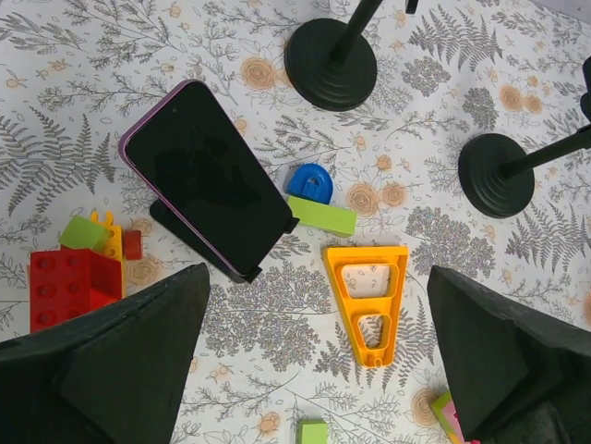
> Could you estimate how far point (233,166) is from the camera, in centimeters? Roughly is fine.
29 cm.
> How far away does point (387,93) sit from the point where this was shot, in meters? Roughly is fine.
0.49 m.
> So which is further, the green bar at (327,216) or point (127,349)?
The green bar at (327,216).
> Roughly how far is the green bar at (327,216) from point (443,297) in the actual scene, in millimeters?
279 mm.
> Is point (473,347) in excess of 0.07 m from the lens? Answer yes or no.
Yes.
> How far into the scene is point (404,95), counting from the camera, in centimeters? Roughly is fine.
49 cm.
